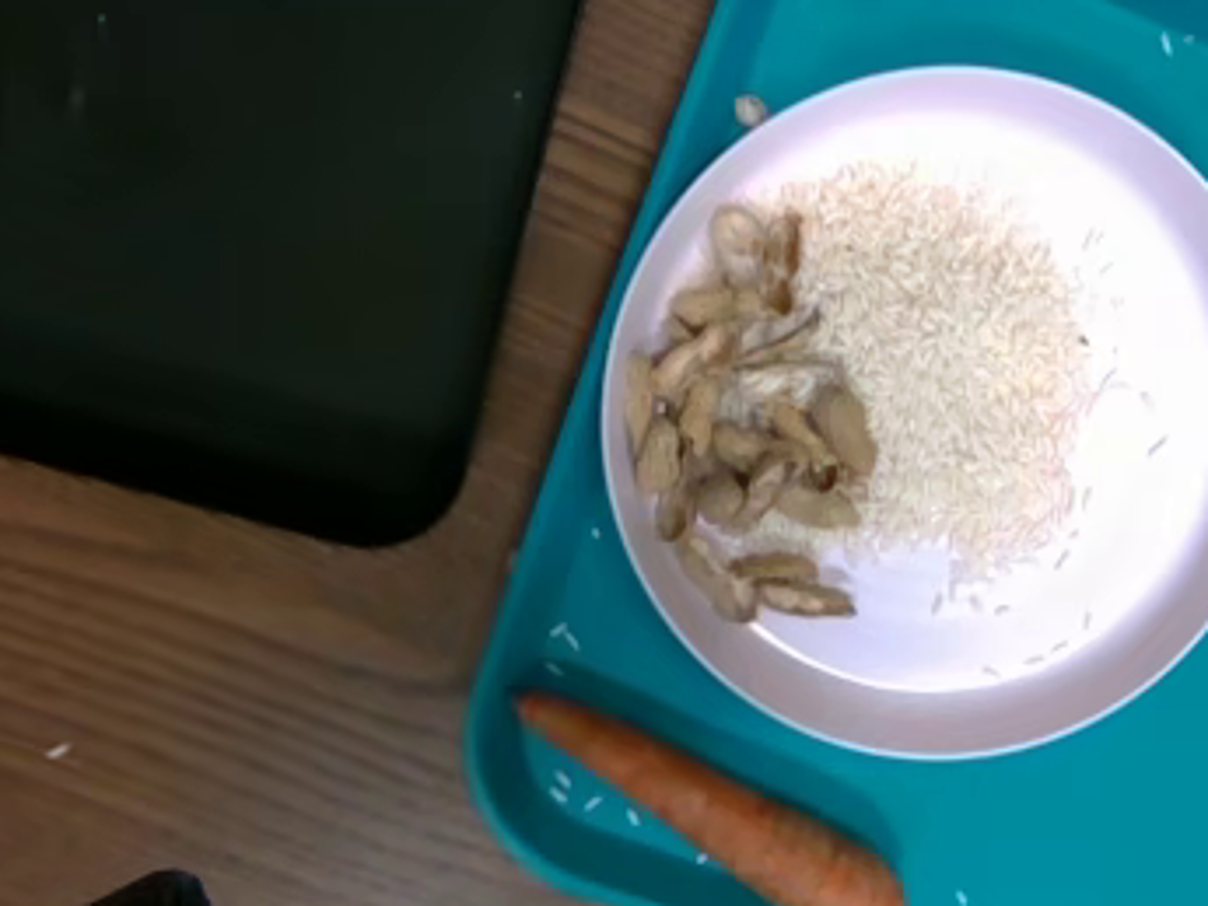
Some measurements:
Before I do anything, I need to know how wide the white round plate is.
About 0.19 m.

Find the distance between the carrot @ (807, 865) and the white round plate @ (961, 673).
About 0.07 m.

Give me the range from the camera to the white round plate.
About 0.33 m.

